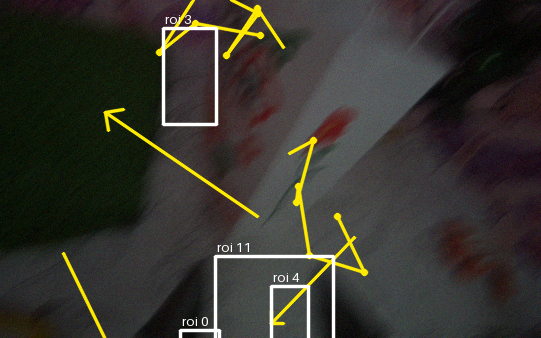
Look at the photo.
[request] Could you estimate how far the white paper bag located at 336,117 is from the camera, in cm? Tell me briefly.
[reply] Its depth is about 13 cm.
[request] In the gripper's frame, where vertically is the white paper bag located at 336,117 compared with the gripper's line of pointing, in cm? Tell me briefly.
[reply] The white paper bag located at 336,117 is 6 cm up.
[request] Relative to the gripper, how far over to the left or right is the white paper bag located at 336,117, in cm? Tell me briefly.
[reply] Around 5 cm right.
